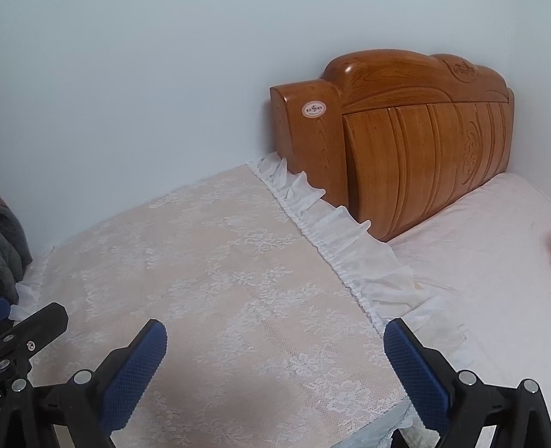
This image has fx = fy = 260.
depth at the pink bed seen at (490,266) - 68.7 centimetres.
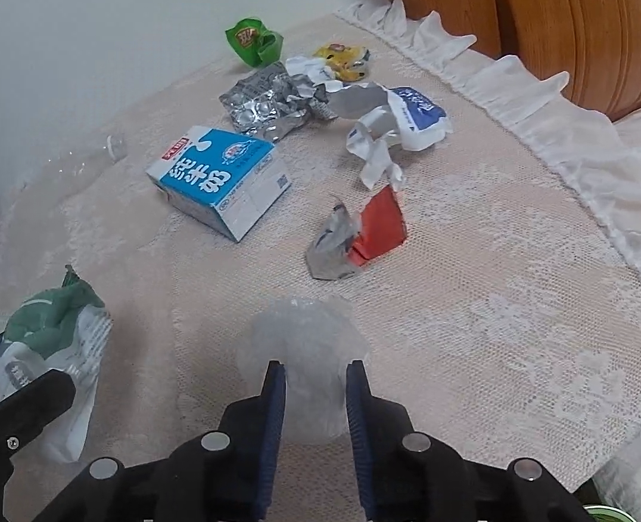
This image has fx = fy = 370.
depth at the green wrapper seen at (252,40) - 36.0 centimetres.
